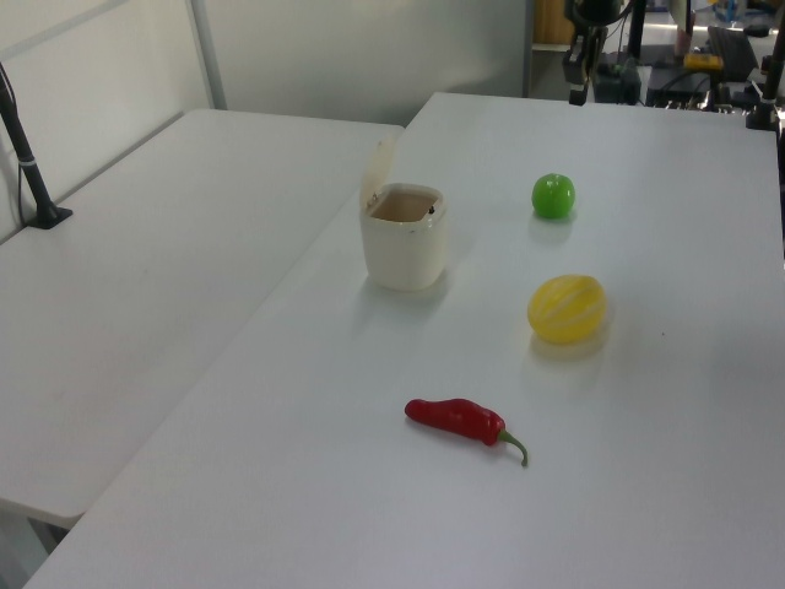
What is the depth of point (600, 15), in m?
0.972
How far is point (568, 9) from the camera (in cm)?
98.8
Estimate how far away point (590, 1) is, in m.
0.962
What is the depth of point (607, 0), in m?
0.960
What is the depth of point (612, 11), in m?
0.974
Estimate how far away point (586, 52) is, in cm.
101.2
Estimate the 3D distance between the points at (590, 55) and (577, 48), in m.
0.036
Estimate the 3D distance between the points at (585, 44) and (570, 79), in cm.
5.9
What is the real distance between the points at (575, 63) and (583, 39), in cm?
3.2
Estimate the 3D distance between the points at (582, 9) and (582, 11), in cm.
0.3
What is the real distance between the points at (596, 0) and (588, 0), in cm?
1.1
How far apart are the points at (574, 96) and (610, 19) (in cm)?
12.6
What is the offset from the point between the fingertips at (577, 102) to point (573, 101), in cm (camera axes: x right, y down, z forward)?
-0.8, 0.1, -1.2
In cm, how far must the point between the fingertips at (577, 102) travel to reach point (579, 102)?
1.6
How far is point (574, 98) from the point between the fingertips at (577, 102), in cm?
1.7
